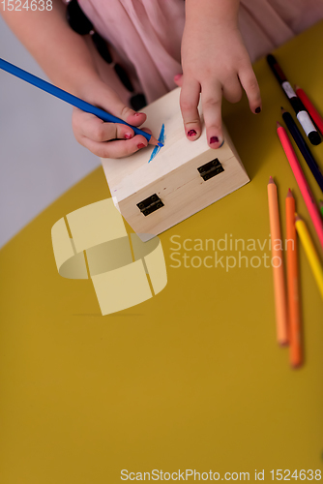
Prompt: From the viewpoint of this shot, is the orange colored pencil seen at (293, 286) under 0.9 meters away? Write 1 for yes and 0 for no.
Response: 1

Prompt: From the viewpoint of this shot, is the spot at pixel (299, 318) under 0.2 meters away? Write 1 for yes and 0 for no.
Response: 0

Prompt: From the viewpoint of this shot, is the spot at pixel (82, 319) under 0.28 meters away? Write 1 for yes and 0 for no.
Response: 0

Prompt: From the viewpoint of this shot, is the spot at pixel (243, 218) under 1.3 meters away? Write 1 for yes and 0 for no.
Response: 1

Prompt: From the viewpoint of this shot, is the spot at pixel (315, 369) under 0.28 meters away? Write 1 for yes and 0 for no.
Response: 0

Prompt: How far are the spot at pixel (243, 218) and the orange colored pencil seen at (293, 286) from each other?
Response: 10.3 centimeters.

